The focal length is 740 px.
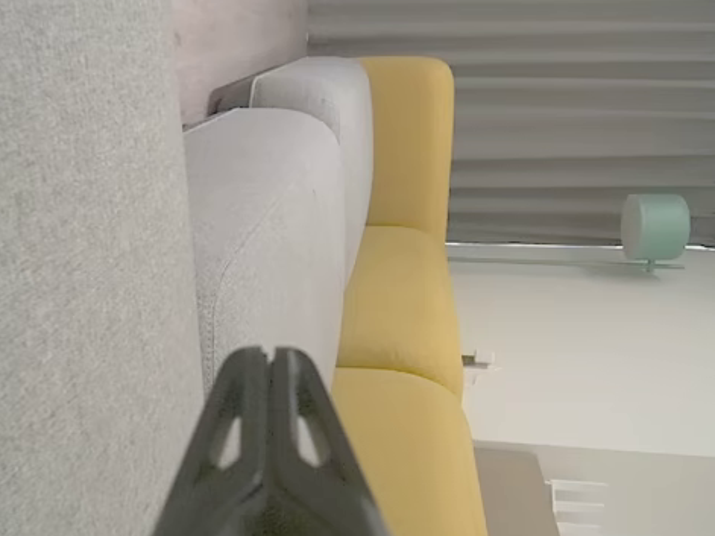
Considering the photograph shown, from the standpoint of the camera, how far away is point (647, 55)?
11.393ft

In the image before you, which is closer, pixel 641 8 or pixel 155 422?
pixel 155 422

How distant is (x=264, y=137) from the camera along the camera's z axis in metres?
1.208

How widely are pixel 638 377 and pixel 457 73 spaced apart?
168.5 cm

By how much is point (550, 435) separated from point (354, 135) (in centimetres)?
97.0

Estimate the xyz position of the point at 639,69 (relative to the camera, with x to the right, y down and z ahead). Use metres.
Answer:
(1.228, -0.873, 3.493)

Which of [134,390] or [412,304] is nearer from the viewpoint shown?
[134,390]

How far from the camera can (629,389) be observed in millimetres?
2365

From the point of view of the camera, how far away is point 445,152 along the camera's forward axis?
9.501 feet

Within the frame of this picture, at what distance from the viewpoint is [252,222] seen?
78.4cm

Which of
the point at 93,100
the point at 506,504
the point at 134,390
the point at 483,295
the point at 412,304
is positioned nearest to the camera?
the point at 93,100

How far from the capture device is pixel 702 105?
3.535m

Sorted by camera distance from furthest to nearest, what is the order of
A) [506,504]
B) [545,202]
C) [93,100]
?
1. [545,202]
2. [506,504]
3. [93,100]

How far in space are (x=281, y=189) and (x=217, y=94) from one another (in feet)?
3.216

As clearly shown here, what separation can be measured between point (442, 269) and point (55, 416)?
235.1 cm

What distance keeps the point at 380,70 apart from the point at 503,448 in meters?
1.451

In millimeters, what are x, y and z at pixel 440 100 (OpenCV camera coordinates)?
(296, -612, 2834)

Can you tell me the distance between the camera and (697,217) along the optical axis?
3.697 m

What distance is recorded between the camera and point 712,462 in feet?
6.615

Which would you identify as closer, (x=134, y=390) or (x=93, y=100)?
(x=93, y=100)

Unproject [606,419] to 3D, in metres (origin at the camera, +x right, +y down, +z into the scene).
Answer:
(0.695, 0.432, 2.175)

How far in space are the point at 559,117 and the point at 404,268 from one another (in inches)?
61.30

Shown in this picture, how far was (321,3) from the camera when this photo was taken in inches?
135.29
